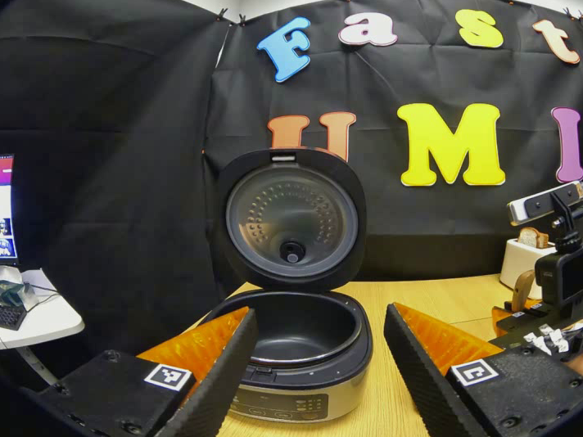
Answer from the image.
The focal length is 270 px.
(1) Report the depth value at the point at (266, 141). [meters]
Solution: Roughly 0.91 meters.
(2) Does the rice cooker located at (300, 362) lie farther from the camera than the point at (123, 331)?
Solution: No.
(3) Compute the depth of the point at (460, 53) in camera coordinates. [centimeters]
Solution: 56 centimeters or so.
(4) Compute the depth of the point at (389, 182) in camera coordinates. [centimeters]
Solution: The depth is 76 centimeters.
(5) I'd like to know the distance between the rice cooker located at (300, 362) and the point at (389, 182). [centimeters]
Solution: Straight line: 68 centimeters.
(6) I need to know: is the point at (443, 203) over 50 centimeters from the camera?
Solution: Yes.
